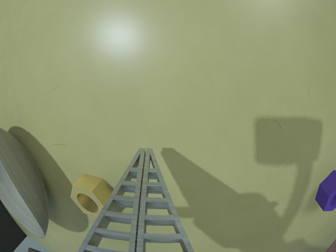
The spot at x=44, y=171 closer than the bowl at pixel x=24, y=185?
no
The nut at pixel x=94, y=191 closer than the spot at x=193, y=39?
no
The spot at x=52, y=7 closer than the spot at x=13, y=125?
yes
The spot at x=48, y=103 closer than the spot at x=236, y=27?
no
